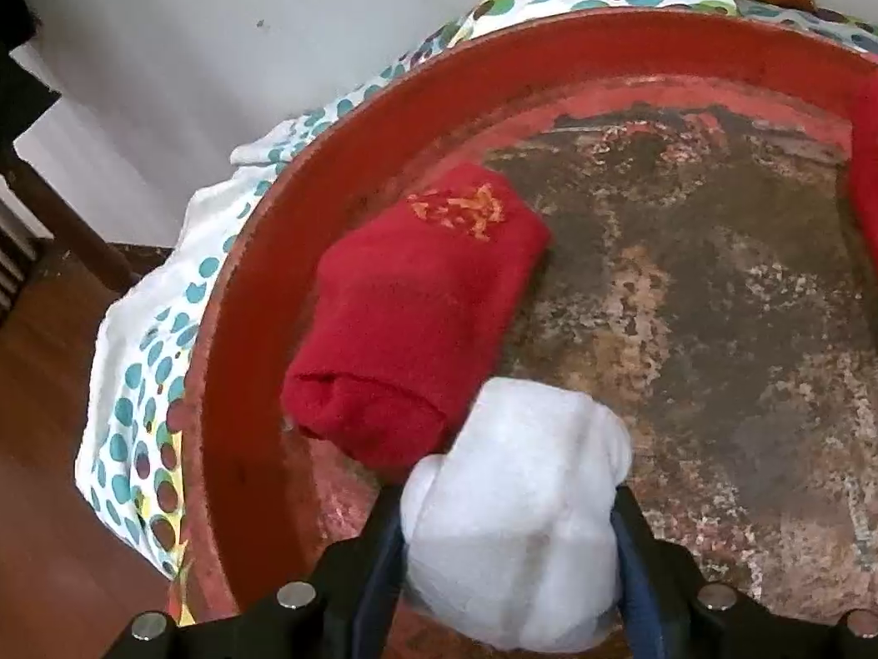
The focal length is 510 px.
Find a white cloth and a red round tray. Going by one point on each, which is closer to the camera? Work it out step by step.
White cloth: at (504, 520), depth ≈ 9.0 cm
Red round tray: at (709, 294), depth ≈ 15.9 cm
Comparison: 9.0 < 15.9
Closer to the camera: white cloth
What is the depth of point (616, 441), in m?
0.11
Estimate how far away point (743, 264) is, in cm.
16.2
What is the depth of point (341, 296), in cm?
12.3
